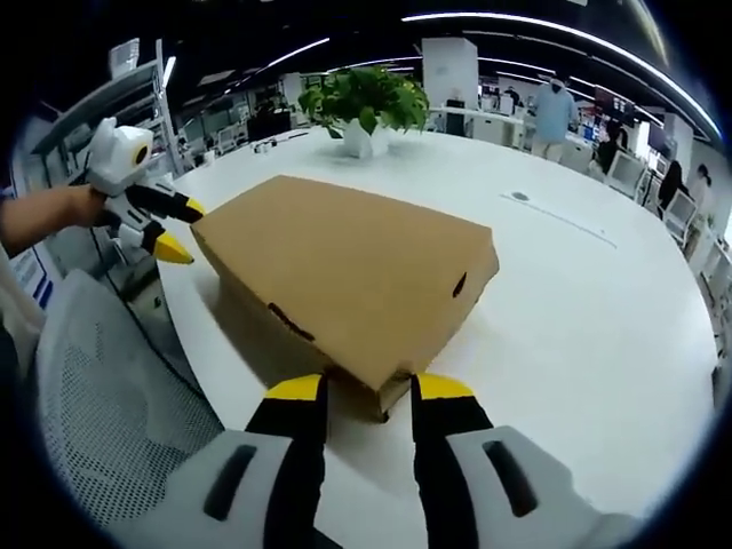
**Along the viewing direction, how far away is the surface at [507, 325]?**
Depth: 20.9 centimetres.

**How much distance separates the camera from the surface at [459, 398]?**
Looks like 8.1 centimetres.

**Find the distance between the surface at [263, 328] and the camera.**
23.2 centimetres from the camera.

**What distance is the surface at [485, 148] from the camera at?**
Its depth is about 76.4 centimetres.

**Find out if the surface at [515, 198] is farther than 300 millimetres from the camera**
yes

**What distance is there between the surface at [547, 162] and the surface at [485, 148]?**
Around 26.2 centimetres.

